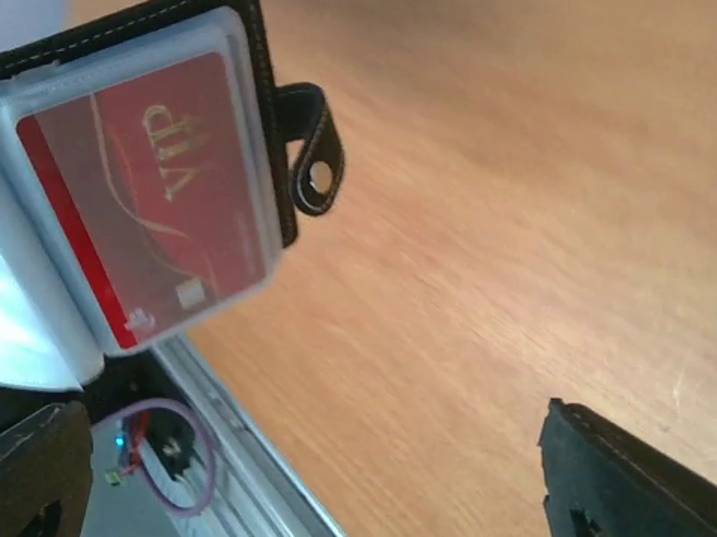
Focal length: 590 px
For lining up with the red VIP card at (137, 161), which lateral direction is correct for the gripper? left
Will the fingertips stop short of the red VIP card if the gripper is pushed forward 5 inches? Yes or no? No
